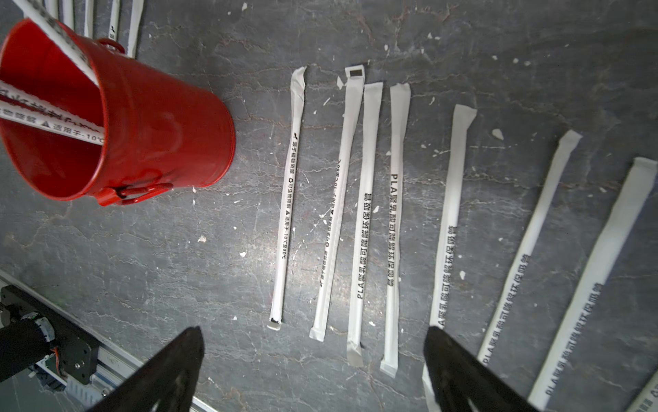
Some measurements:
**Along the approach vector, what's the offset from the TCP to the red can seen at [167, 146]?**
0.097 m.

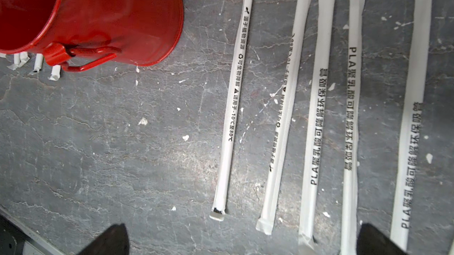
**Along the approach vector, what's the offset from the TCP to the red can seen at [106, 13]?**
0.096 m.

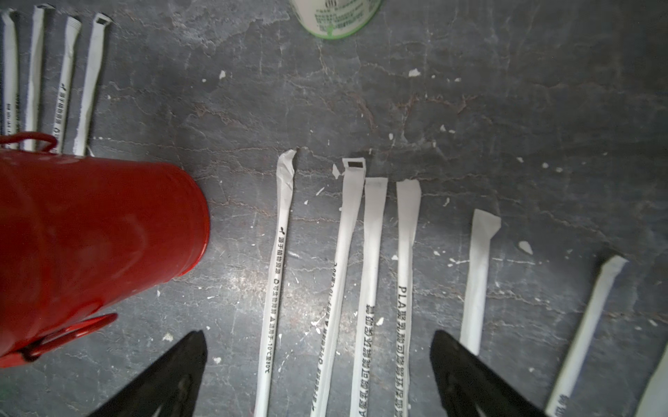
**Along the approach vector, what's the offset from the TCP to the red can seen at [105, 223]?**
0.041 m.

